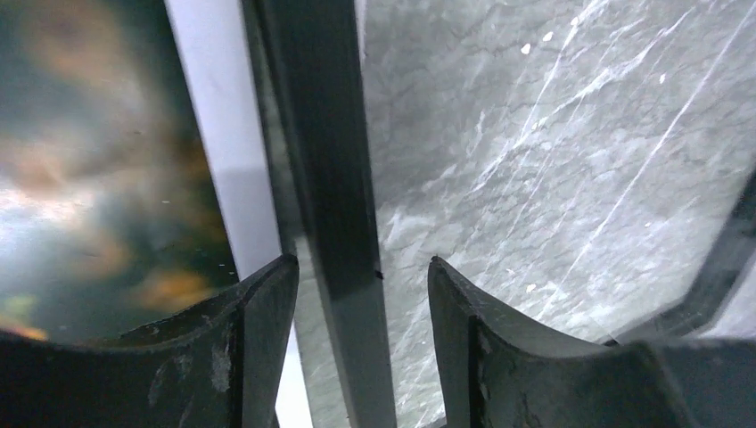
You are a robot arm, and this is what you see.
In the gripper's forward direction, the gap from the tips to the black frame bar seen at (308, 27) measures 3.4 centimetres.
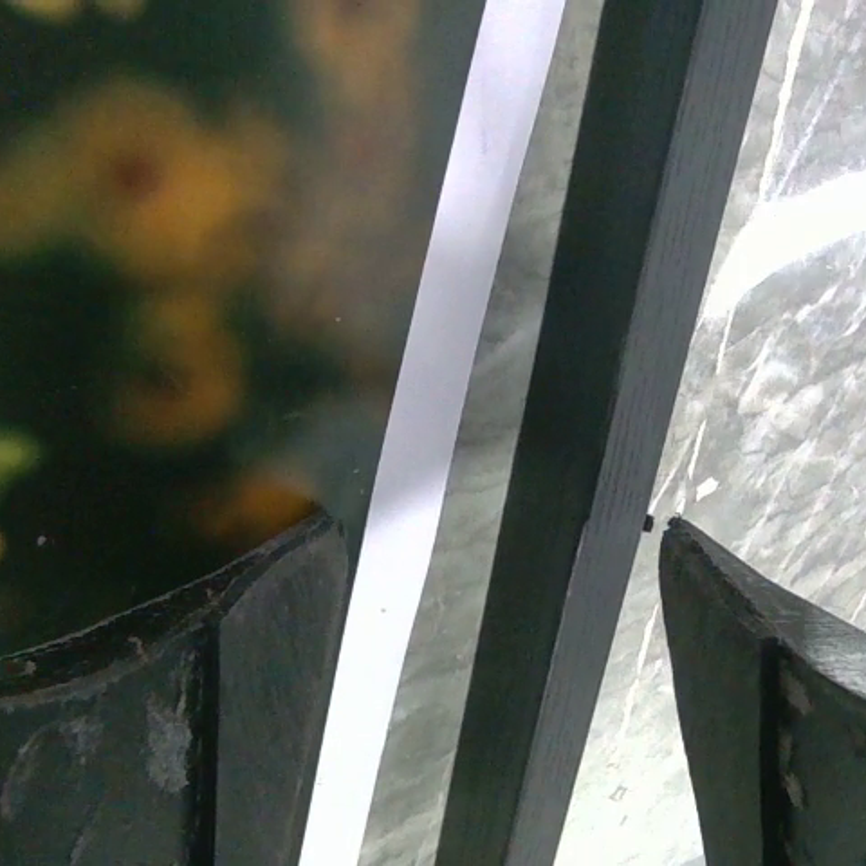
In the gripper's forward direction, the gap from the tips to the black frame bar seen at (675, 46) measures 5.9 centimetres.
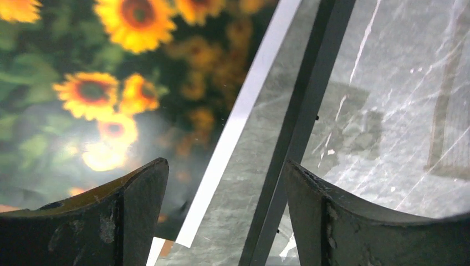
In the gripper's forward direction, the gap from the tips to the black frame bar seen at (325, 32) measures 13.4 centimetres.
